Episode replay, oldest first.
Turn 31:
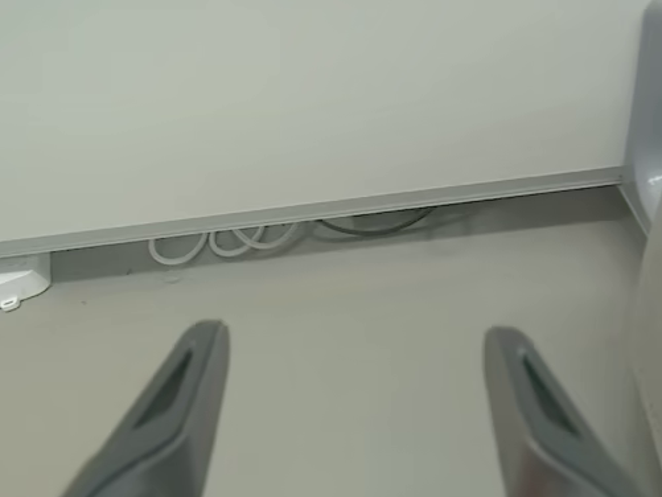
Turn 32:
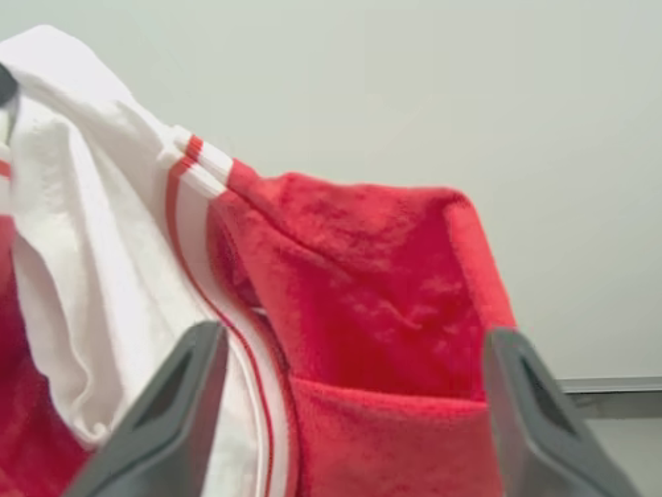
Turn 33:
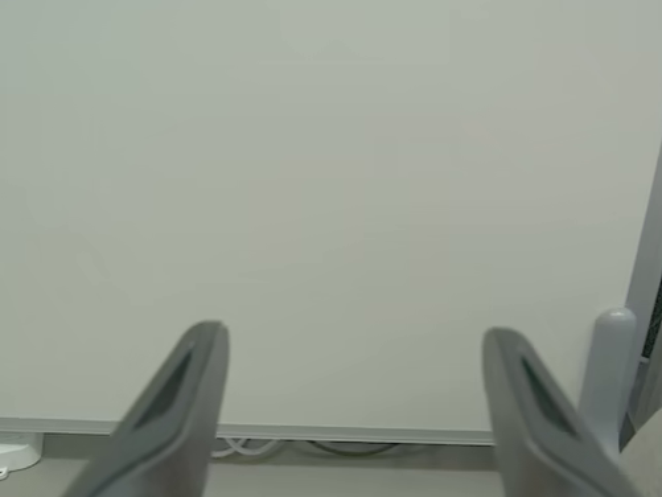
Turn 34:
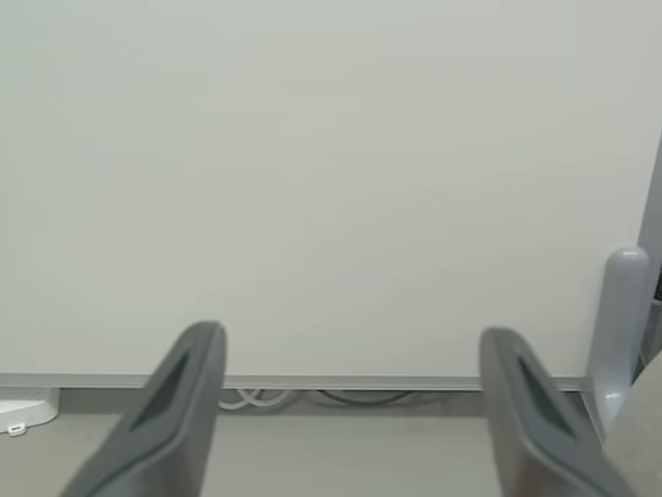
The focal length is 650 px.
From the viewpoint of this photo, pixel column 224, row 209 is 25.0 inches away.
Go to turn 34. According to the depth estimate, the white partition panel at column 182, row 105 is 23.2 inches from the camera.
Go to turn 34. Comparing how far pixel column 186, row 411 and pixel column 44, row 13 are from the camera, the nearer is pixel column 186, row 411.
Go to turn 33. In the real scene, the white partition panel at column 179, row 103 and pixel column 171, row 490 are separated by 20.7 inches, point to point.
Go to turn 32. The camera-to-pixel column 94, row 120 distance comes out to 6.6 inches.
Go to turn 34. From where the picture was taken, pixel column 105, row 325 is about 28.3 inches away.
